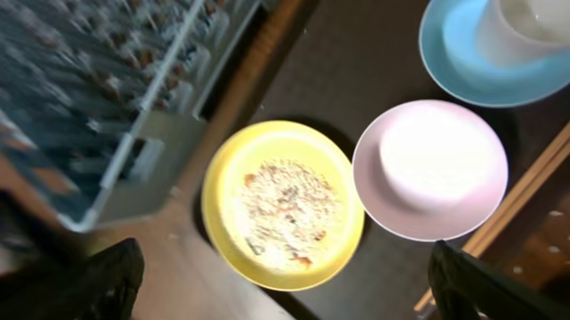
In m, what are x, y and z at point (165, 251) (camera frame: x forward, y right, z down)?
(0.395, -0.164, 0.125)

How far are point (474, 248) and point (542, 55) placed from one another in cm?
17.2

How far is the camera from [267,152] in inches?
13.21

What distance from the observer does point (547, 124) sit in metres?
0.255

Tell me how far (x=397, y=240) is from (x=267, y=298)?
0.546ft

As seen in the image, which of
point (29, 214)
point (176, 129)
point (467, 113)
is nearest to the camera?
point (467, 113)

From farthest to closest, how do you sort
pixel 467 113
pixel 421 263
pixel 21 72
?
pixel 21 72, pixel 421 263, pixel 467 113

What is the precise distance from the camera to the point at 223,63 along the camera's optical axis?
1.053 feet

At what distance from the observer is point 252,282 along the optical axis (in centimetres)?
35.3

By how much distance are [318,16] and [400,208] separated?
22.1 cm

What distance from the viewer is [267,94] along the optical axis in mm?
338

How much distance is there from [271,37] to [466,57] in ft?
0.659

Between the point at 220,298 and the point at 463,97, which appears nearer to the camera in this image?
the point at 463,97

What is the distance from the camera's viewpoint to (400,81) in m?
0.292

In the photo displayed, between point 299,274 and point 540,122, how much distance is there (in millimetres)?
274

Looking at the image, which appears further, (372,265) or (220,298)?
(220,298)

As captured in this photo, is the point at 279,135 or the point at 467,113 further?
the point at 279,135

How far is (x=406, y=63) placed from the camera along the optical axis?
29.0cm

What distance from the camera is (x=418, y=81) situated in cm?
28.7

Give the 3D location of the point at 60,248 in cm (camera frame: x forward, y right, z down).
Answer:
(46.1, -36.3, 14.2)

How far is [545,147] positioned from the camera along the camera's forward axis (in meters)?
0.256

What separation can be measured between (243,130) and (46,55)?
0.358 metres

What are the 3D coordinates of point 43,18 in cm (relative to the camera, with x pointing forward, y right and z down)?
(43.2, -36.7, -21.6)
